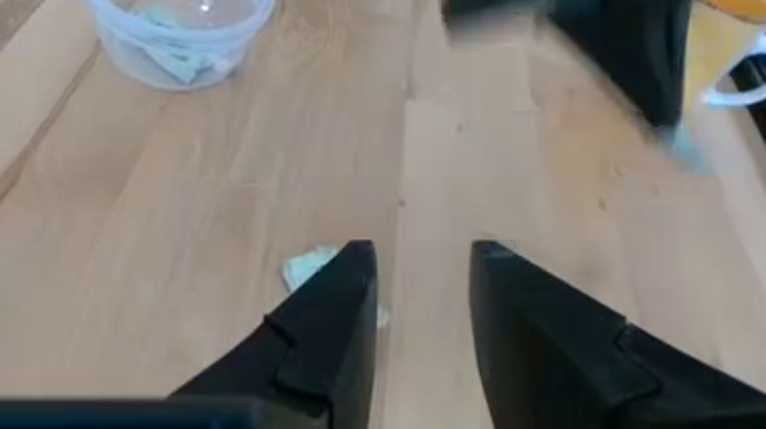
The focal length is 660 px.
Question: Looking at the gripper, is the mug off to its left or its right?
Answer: right

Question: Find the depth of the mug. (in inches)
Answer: 17.0 in

